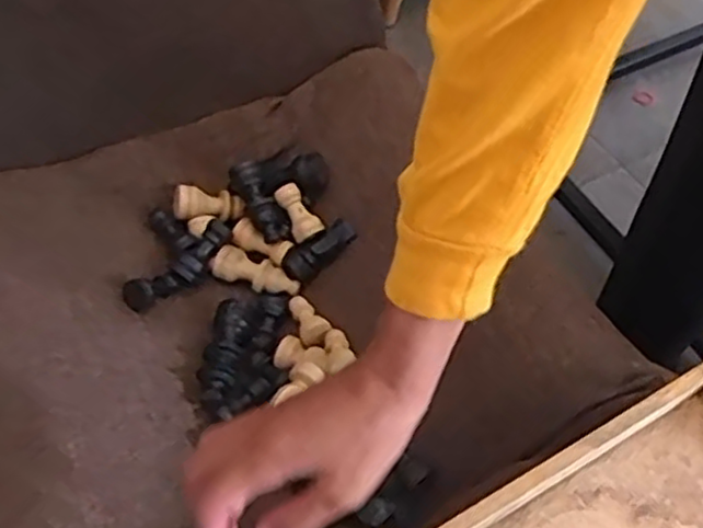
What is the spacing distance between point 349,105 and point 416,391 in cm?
44.5

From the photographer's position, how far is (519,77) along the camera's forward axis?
31.0 cm

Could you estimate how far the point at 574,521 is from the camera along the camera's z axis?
1.524ft

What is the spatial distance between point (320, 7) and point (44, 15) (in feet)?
0.818

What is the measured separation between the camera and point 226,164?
0.775m

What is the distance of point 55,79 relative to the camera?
2.253ft

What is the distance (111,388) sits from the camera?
0.620 meters

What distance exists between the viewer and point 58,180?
27.77 inches

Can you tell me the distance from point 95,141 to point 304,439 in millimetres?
432

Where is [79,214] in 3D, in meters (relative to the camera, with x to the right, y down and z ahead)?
(-0.236, -0.044, 0.698)

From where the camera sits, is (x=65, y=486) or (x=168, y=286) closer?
(x=65, y=486)

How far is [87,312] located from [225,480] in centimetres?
30.1

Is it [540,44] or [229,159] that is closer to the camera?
[540,44]

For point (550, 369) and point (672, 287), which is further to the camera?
point (672, 287)

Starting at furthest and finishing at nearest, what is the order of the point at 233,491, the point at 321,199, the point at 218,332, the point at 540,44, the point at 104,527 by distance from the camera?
the point at 321,199 > the point at 218,332 > the point at 104,527 > the point at 233,491 > the point at 540,44

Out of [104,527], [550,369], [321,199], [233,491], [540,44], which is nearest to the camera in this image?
[540,44]

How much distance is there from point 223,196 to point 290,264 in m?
0.100

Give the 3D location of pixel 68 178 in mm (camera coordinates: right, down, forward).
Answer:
(-248, -76, 708)

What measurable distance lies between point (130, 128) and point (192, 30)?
0.109 metres

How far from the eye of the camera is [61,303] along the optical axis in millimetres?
651

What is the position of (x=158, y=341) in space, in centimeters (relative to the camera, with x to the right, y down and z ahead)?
(-16.4, 6.7, 67.5)

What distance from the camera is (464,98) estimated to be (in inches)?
13.11

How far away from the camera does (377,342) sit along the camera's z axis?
0.415 meters
